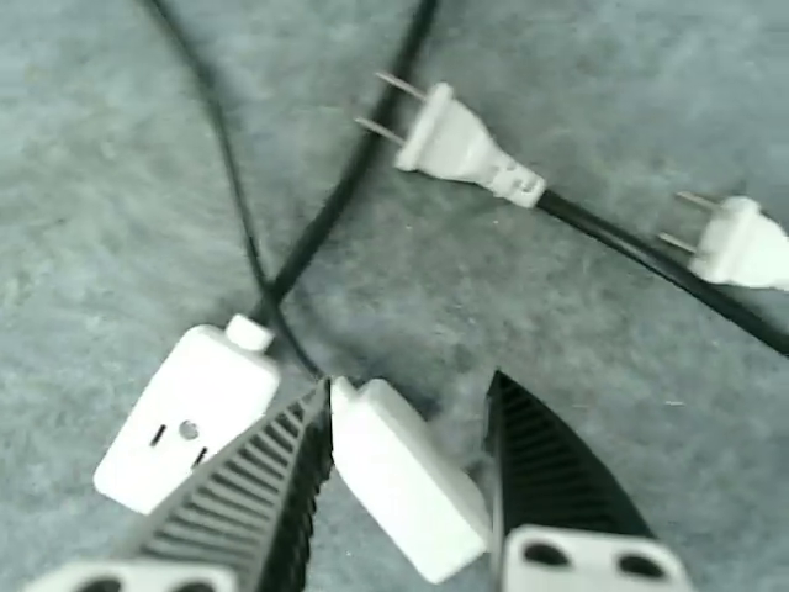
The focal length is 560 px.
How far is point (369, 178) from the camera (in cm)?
15.1
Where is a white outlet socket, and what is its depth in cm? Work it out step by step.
Pixel: (407, 474)
Edge pixels: (362, 505), (436, 445)
Size in pixels = sqrt((436 - 362)**2 + (505 - 445)**2) = 95 px
True size ~ 2.4 cm
Depth = focal length * true size / size in pixels = 560 * 2.4 / 95 = 14.1 cm
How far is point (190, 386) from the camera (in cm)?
14.1
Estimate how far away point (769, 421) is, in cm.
16.3
